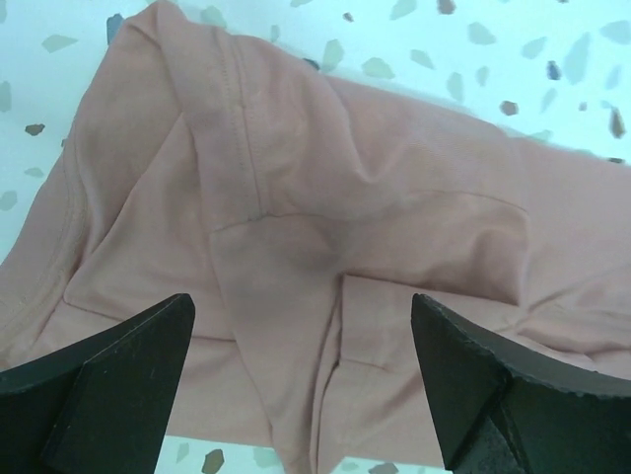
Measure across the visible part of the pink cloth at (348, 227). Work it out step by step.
Real span ~ 22.5 cm
Edges: (271, 446), (396, 95)
Apparent span = sqrt((396 - 271)**2 + (446 - 95)**2) = 373 px
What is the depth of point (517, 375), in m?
0.074
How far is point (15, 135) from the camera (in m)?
0.184
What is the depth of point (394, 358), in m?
0.243
